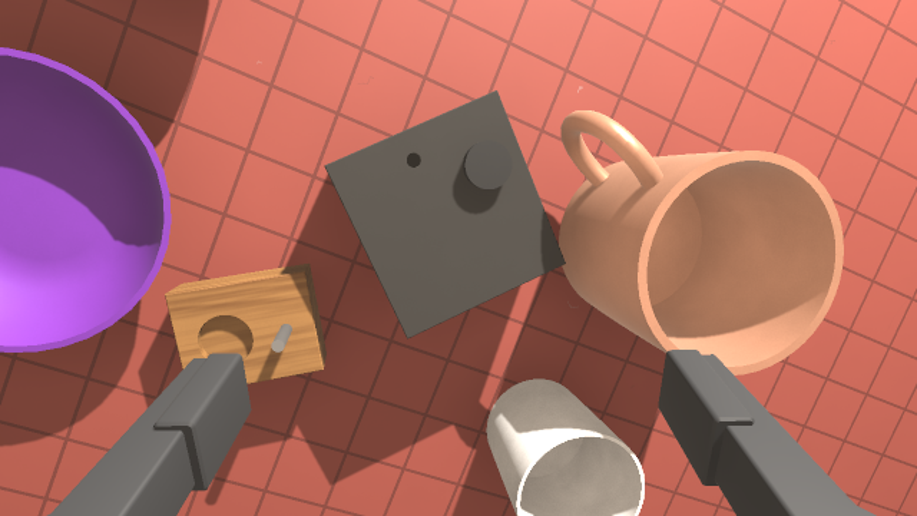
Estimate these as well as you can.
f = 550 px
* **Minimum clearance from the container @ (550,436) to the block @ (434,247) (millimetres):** 69
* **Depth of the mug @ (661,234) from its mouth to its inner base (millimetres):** 94
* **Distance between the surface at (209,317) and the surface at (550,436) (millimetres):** 174
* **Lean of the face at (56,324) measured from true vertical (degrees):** 38
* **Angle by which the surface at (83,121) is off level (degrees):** 37
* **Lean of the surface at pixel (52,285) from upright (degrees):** 61
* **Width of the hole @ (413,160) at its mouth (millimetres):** 7
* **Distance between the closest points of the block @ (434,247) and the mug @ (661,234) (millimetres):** 13
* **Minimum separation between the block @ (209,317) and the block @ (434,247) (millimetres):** 32
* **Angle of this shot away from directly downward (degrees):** 13
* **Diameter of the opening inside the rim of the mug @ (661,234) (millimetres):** 88
